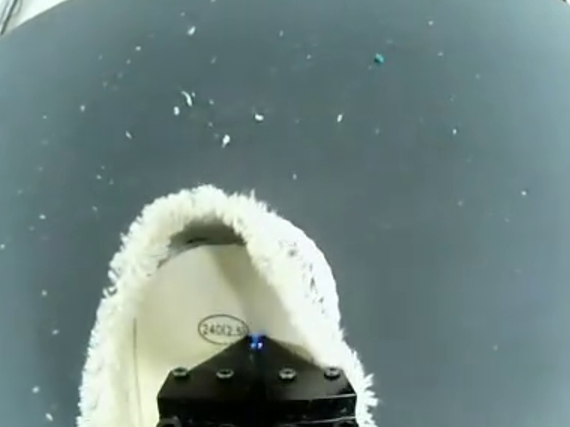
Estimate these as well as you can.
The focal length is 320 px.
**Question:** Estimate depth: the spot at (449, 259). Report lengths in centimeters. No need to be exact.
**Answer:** It's about 12 centimeters away.

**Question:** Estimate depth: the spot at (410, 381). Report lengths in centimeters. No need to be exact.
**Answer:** It's about 12 centimeters away.

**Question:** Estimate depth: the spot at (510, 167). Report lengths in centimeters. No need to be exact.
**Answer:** It's about 12 centimeters away.

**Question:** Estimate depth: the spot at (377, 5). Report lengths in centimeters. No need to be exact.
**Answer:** It's about 13 centimeters away.

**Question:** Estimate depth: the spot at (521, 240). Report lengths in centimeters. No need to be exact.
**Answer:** It's about 12 centimeters away.

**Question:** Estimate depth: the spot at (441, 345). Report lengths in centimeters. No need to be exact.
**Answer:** It's about 12 centimeters away.

